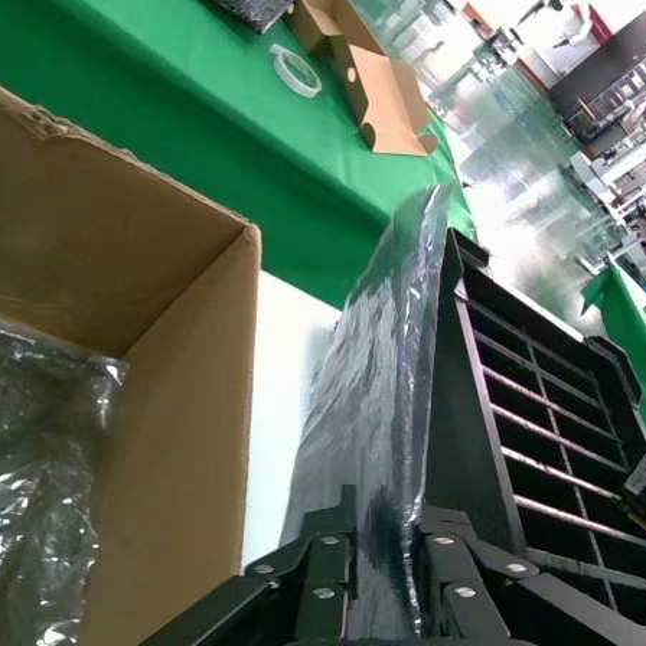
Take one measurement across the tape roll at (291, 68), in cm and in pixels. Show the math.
Real span ≈ 10.1 cm
Opposite edges: (270, 47), (316, 93)
Span in pixels = √((316 - 270)² + (93 - 47)²) = 65 px
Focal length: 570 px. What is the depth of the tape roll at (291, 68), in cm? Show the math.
Depth = focal length · real span / span in pixels = 570 · 10.1 / 65 = 88.6 cm
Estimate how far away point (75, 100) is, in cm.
69.7
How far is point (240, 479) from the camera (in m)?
0.22
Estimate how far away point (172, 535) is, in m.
0.23
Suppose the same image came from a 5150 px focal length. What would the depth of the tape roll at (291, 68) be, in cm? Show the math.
Depth = focal length · real span / span in pixels = 5150 · 10.1 / 65 = 800.2 cm
